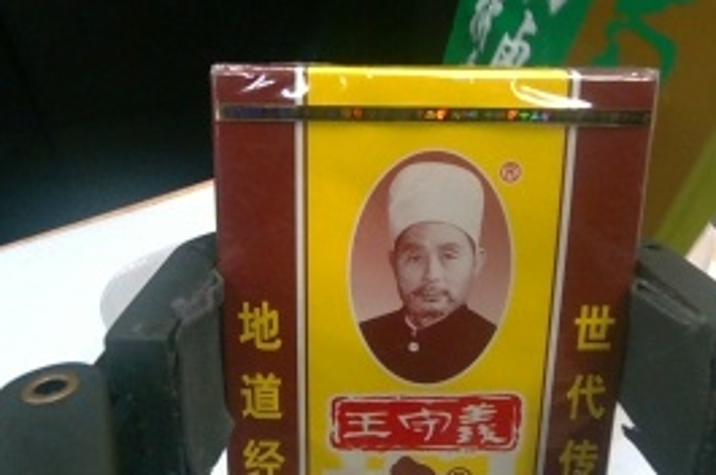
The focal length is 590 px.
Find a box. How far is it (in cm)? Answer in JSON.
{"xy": [430, 190], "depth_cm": 8.0}
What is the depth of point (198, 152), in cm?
129.2
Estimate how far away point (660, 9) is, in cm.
13.8
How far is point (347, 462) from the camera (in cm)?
8.9
